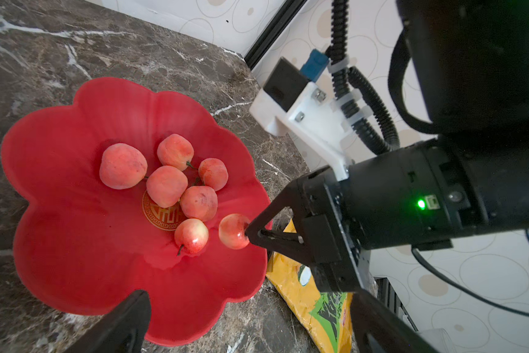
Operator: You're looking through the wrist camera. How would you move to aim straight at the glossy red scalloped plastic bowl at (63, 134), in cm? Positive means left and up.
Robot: 15.5, 4.5
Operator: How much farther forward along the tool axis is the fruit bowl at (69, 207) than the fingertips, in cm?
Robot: 7.7
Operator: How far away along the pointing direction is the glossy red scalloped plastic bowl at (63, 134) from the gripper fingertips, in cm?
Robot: 10.8
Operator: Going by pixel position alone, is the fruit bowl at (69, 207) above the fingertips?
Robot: yes
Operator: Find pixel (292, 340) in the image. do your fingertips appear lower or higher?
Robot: higher
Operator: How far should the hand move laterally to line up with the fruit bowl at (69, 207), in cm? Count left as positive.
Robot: 14.4
